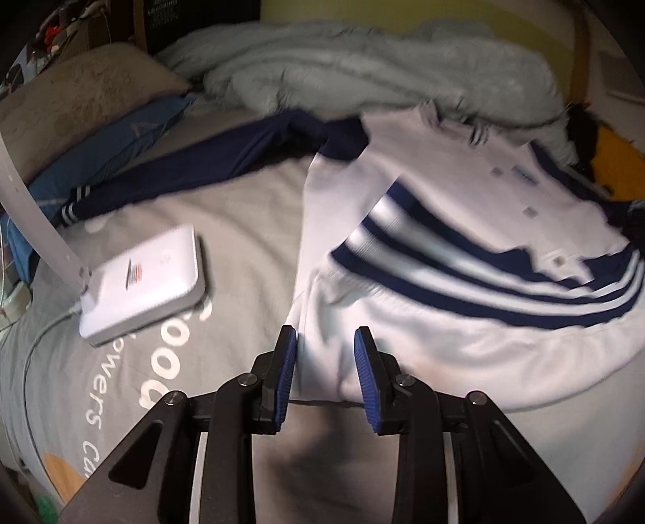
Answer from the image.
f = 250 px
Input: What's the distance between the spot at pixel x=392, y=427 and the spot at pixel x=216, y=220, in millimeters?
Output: approximately 222mm
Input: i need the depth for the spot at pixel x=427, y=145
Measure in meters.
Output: approximately 0.361m
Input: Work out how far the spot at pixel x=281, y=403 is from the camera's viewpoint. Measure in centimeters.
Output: approximately 7.3cm
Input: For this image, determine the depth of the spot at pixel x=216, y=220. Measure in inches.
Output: approximately 8.7in
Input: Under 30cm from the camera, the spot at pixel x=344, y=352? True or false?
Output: true
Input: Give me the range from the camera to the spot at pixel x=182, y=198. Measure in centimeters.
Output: approximately 25.7cm
